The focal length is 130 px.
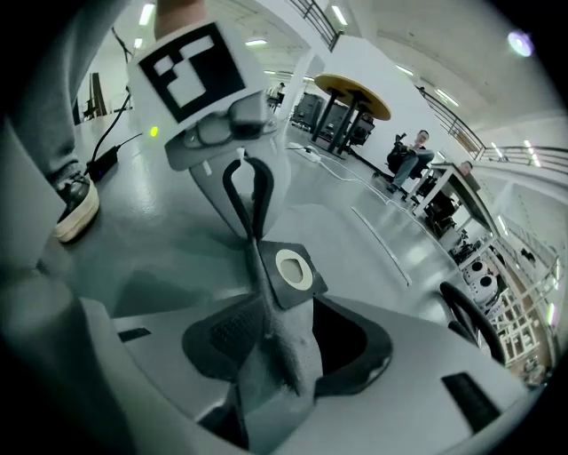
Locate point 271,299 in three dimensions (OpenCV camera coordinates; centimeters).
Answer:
(-1.5, 7.8, 13.7)

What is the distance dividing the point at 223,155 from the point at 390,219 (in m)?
0.72

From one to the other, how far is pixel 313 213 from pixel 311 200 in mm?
68

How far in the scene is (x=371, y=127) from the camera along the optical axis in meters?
2.28

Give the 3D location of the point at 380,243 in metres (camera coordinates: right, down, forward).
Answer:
(0.277, 0.043, 0.343)

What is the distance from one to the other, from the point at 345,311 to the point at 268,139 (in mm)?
144

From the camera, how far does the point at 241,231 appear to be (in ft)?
0.47

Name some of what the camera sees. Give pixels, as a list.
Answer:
- dust bag (271, 324)
- person (408, 153)
- round table (355, 93)

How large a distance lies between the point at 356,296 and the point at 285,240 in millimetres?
136

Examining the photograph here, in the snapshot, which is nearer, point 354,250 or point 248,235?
point 248,235

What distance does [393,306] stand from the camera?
0.597ft

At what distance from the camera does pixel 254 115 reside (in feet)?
0.23

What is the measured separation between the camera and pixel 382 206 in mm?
653

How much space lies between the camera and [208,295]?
12.7 cm

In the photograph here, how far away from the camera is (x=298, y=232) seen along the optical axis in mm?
229

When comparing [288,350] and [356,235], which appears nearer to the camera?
[288,350]

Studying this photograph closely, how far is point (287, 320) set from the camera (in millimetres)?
127
